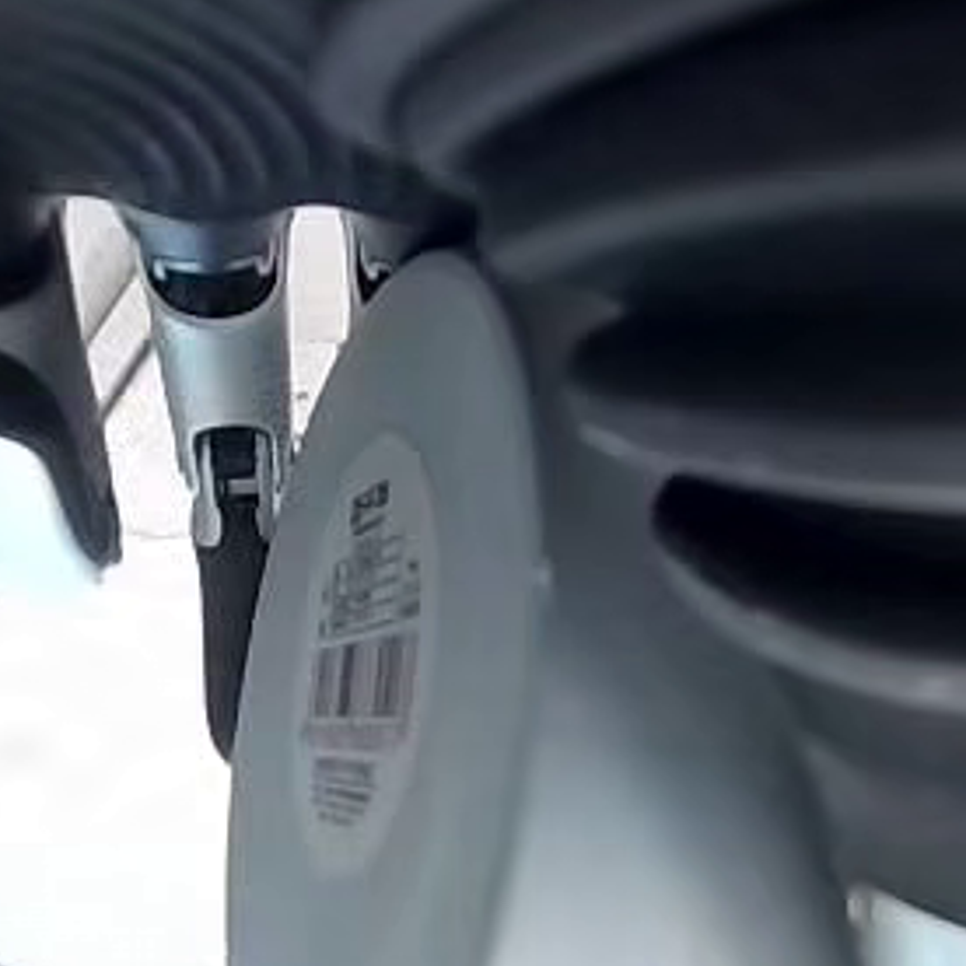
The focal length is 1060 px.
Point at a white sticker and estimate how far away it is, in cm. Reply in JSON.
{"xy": [362, 677], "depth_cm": 9.8}
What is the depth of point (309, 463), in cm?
11.9
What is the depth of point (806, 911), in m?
0.077
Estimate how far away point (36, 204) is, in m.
0.098
